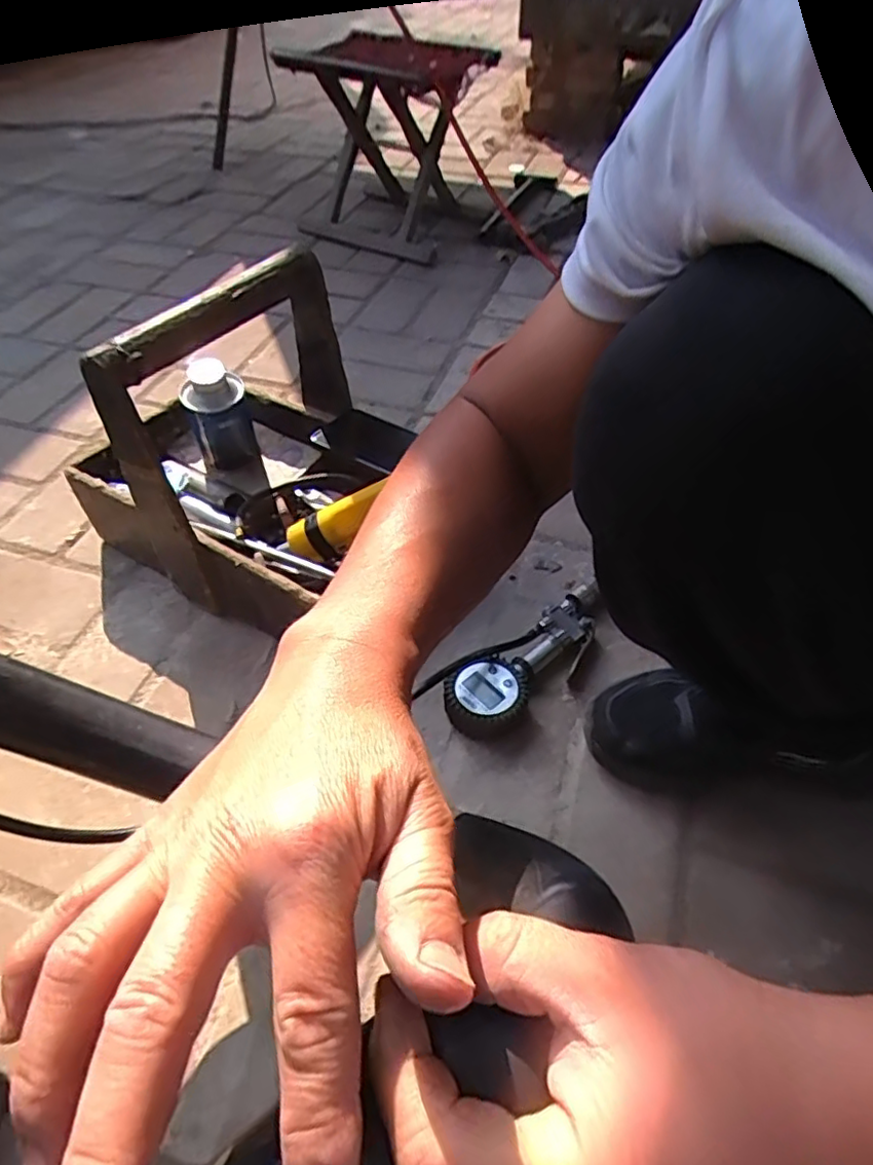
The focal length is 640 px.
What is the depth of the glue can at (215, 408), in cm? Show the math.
Opposite edges: (203, 357), (231, 471)
True size ≈ 13.0 cm
Size in pixels = √((231 - 203)² + (471 - 357)²) = 117 px
Distance = focal length · true size / size in pixels = 640 · 13.0 / 117 = 71.1 cm
